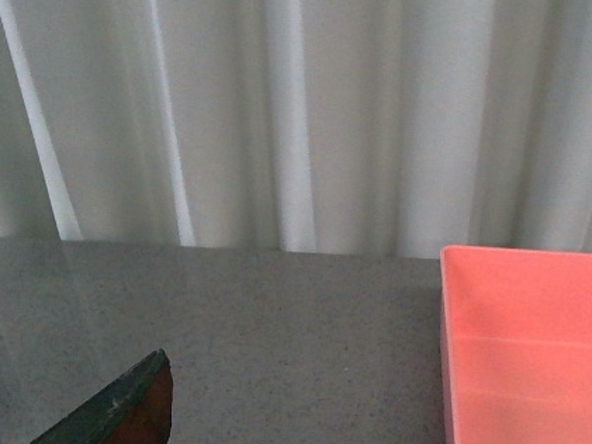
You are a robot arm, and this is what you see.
**Question:** Give me the depth of the spot at (146,235). A rough figure will do. Tell me briefly.
**Answer:** Approximately 810 millimetres.

**Question:** Give me the depth of the spot at (221,75). A rough figure will do. Tell me briefly.
**Answer:** Approximately 661 millimetres.

**Question:** Give me the depth of the spot at (113,366). A rough figure will do. Tell me briefly.
**Answer:** Approximately 555 millimetres.

**Question:** Give me the depth of the spot at (104,54). A rough figure will do. Tell me briefly.
**Answer:** Approximately 684 millimetres.

**Question:** Give me the depth of the spot at (266,243). A rough figure will do. Tell me briefly.
**Answer:** Approximately 784 millimetres.

**Question:** Give me the depth of the spot at (173,299). A rough figure will do. Tell me briefly.
**Answer:** Approximately 649 millimetres.

